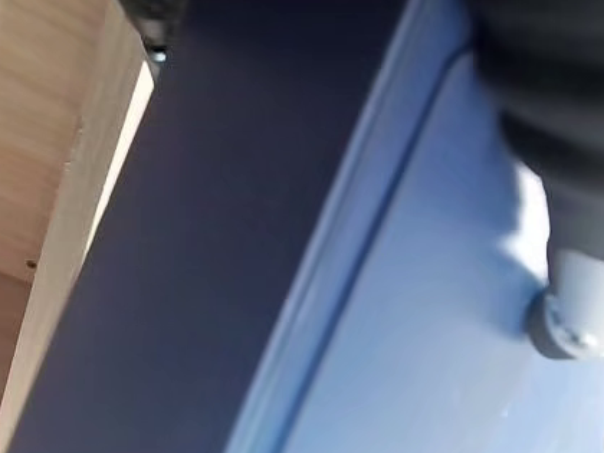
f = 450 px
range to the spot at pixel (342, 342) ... 2.4 inches
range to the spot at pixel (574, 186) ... 2.5 inches
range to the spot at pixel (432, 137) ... 2.3 inches
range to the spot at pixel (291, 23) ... 2.5 inches
